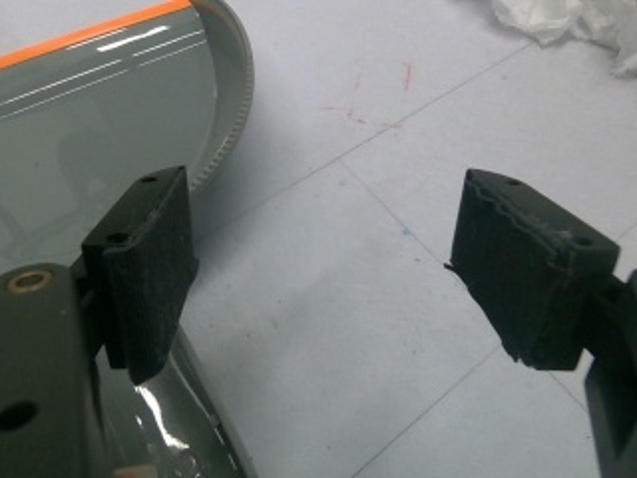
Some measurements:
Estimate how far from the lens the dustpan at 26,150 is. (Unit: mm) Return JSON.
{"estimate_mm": 176}
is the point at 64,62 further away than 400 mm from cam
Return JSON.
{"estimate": false}
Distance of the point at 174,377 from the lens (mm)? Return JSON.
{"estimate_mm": 131}
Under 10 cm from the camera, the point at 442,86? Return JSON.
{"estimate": false}
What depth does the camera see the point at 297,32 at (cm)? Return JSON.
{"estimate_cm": 22.0}
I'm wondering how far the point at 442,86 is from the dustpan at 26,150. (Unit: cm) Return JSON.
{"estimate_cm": 18.7}
